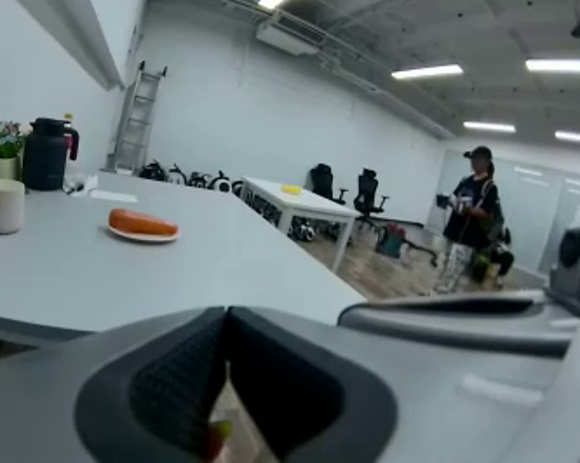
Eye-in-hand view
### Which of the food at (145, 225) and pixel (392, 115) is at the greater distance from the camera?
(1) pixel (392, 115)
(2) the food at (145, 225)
1

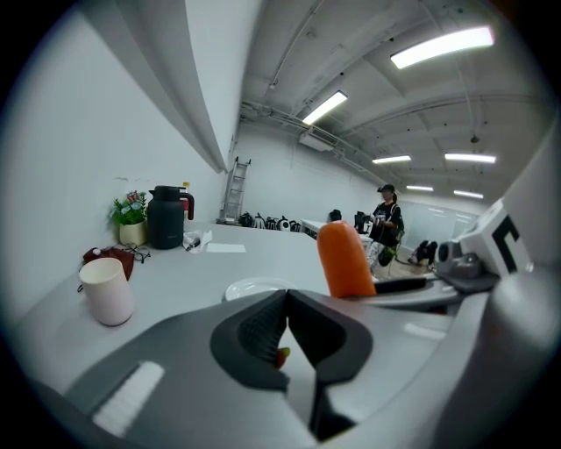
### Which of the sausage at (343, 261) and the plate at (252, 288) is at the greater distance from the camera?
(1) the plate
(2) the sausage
1

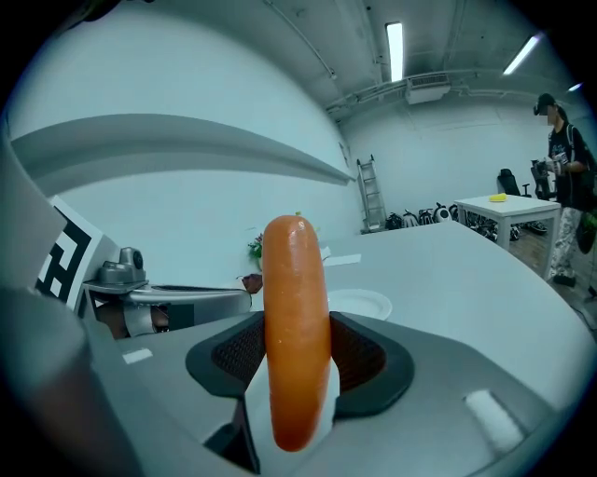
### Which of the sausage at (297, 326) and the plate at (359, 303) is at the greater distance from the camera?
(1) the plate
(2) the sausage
1

